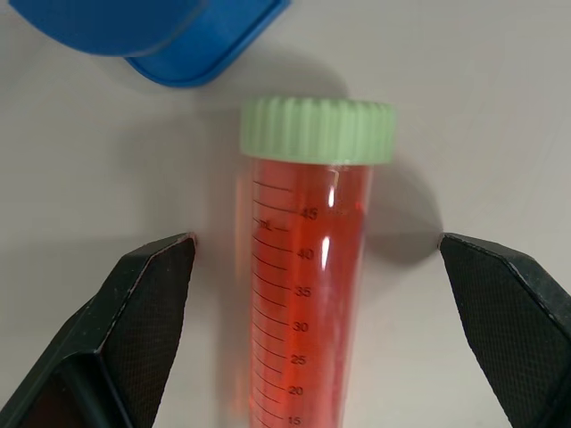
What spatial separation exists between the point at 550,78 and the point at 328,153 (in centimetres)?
6.6

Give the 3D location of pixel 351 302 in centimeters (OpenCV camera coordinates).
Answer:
(1.7, 2.3, 9.1)

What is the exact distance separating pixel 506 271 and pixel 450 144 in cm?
3.9

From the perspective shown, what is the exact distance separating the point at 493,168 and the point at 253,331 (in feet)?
0.259

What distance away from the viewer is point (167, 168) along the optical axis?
9.8cm

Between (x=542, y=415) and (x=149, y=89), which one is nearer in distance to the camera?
(x=542, y=415)

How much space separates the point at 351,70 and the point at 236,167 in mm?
39

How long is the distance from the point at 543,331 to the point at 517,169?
52 mm

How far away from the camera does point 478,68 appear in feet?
0.292

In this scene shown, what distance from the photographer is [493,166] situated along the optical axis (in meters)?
0.096

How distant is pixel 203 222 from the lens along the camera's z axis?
10.2cm

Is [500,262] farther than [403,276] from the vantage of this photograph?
No

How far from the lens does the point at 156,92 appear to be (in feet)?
0.302

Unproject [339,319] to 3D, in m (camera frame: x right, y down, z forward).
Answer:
(0.013, 0.026, 0.088)

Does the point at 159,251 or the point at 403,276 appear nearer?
the point at 159,251

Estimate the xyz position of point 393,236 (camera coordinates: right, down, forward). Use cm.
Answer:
(3.1, 0.6, 10.2)

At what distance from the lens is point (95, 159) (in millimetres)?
98

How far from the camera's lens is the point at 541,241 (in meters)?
0.102

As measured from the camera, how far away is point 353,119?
0.072m

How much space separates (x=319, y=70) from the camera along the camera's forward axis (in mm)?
90

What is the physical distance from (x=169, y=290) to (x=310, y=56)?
0.219 feet
